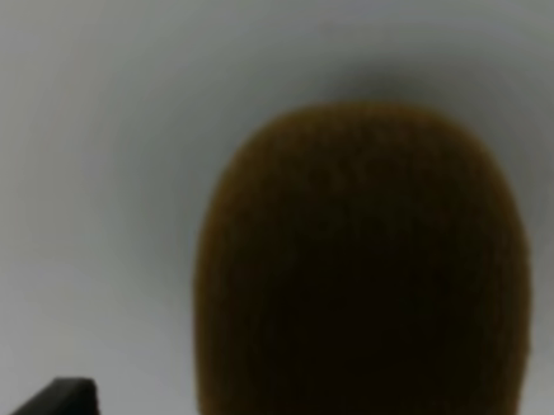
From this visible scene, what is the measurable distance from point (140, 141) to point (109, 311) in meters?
0.04

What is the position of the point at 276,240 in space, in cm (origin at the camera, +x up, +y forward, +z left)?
(-0.5, 11.5, 0.0)

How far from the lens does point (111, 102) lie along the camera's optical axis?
145mm

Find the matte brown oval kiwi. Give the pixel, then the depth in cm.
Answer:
[361, 302], 11.4 cm

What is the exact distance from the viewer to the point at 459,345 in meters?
0.12

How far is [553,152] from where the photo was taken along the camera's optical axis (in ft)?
0.49

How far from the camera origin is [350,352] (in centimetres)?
11.6

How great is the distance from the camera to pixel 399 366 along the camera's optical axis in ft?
0.38

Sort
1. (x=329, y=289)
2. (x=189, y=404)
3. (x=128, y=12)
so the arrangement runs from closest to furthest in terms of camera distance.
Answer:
(x=329, y=289) → (x=128, y=12) → (x=189, y=404)

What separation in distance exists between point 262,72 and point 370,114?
0.105 ft

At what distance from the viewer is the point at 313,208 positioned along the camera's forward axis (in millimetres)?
114

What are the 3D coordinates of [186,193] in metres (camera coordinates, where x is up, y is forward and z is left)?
(0.003, 0.151, 0.018)

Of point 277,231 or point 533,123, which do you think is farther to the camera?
point 533,123

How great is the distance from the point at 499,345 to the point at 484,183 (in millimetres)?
27

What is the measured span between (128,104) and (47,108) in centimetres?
1.5

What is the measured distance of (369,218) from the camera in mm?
113

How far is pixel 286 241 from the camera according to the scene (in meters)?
0.11

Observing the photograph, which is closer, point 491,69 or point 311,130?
point 311,130
